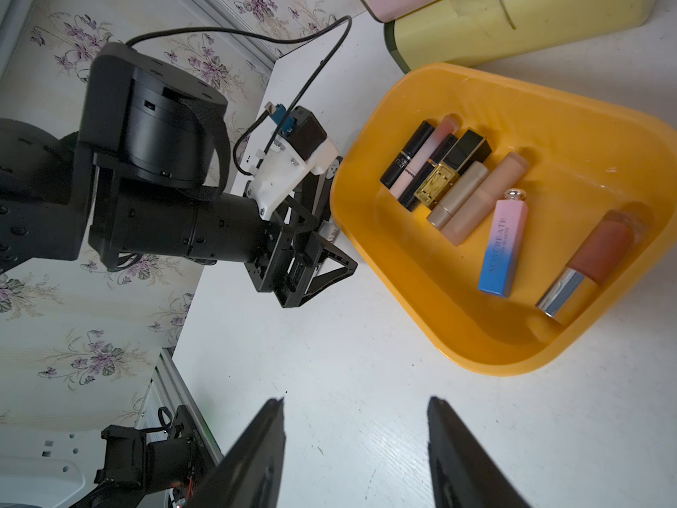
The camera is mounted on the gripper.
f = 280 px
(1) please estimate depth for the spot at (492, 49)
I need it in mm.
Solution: ~253 mm
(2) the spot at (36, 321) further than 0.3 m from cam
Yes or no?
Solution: yes
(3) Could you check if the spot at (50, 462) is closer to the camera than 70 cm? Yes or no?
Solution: yes
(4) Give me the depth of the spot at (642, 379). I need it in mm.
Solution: ~162 mm
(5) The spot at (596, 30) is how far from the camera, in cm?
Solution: ~20.7 cm
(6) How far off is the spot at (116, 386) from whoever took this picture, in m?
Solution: ~0.668 m
